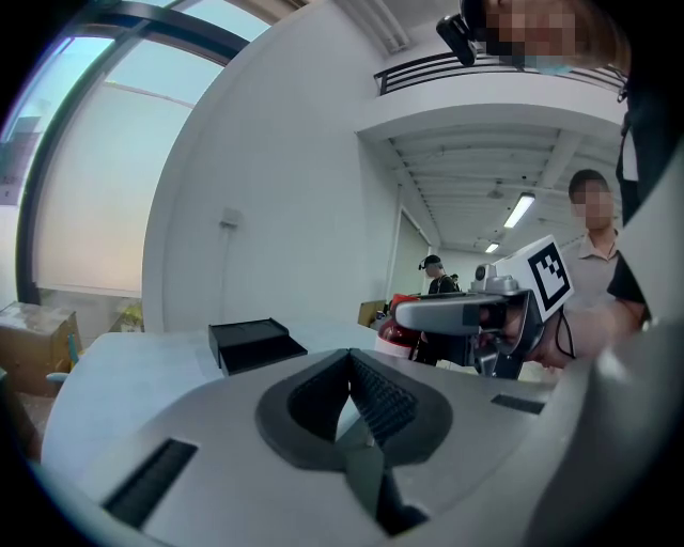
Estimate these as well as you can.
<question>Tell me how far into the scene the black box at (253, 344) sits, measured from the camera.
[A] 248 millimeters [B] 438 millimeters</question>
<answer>B</answer>
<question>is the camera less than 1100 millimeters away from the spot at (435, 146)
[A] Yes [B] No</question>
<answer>B</answer>
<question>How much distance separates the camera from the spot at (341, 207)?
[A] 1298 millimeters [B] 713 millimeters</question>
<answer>A</answer>
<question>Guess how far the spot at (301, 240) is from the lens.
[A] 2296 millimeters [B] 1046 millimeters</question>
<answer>B</answer>
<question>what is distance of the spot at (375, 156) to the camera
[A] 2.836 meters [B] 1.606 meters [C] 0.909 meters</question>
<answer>B</answer>
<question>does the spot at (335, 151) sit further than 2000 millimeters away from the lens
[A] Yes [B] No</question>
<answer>B</answer>
